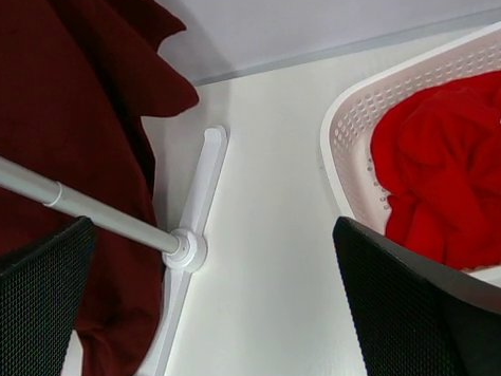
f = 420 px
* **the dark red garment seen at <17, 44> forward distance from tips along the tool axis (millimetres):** 223
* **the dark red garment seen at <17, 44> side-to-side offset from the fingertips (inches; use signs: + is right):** -6.7
